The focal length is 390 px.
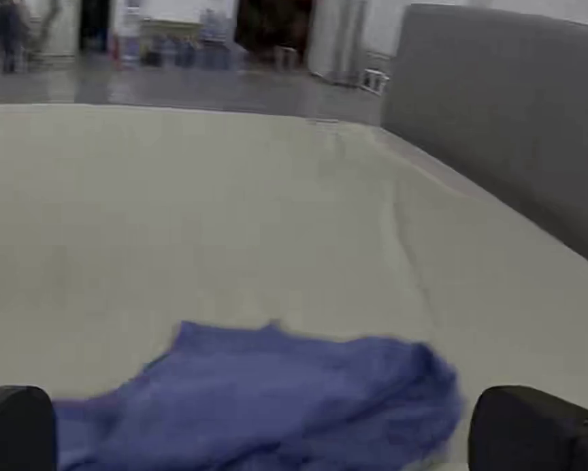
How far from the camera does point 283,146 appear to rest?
1.033 meters

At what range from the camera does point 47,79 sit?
390.1cm

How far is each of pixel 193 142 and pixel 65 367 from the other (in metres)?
0.723

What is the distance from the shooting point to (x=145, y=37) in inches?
217.68

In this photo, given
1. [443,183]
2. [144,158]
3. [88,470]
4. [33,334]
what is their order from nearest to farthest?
[88,470]
[33,334]
[144,158]
[443,183]

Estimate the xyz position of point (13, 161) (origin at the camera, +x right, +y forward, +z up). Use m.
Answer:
(-0.568, 0.642, 0.142)

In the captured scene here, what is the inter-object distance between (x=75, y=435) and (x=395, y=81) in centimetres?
151.6

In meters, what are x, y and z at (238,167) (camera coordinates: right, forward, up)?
(-0.120, 0.830, 0.147)

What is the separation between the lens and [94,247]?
47.3 cm

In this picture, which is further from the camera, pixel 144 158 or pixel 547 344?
pixel 144 158

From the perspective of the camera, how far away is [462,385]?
1.263ft

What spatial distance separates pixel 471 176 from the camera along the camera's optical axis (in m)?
1.097

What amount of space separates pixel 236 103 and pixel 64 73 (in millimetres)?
2600

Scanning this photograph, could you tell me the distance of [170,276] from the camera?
45.8 cm

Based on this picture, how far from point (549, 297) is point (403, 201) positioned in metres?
0.377

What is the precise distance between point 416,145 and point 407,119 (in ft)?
0.382

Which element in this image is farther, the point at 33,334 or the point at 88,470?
the point at 33,334

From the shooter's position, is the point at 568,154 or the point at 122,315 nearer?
the point at 122,315

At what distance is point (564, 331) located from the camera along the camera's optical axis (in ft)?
1.634

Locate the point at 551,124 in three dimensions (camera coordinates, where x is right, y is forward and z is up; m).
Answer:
(0.655, 0.818, 0.261)

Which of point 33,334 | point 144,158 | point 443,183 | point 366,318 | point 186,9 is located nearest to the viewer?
point 33,334

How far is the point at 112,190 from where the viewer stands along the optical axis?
620mm

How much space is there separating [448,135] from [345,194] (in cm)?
59.8
